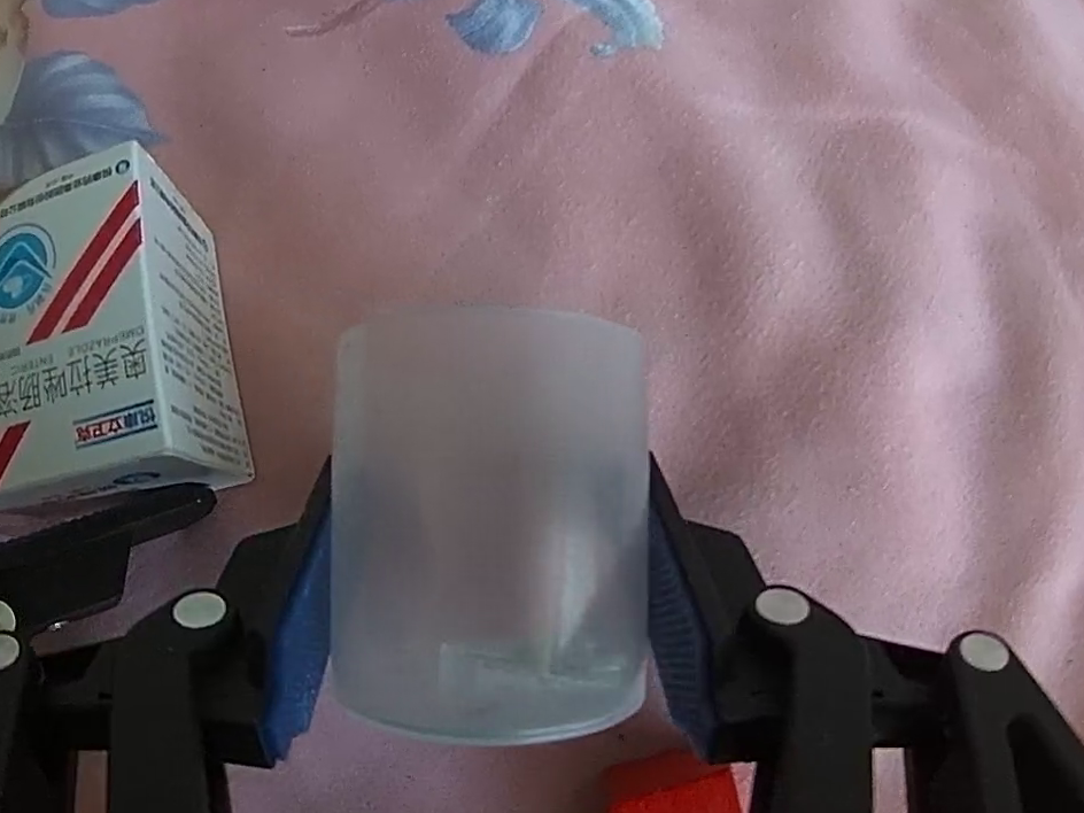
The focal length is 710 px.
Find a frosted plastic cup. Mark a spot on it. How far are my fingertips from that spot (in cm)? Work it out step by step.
Where the fingertips would meet: at (493, 500), depth ≈ 12.9 cm
Frosted plastic cup: at (492, 436), depth ≈ 8.5 cm
Ahead = object depth - fingertip depth = 8.5 - 12.9 = -4.4 cm
Right of the fingertips ≈ -0.1 cm
Down from the fingertips ≈ -2.1 cm
Total distance = √(ahead² + right² + down²) = √((-4.4)² + (-0.1)² + (-2.1)²) = 4.9 cm
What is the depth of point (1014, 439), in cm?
10.9
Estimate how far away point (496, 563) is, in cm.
8.1
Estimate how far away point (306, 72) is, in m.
0.151
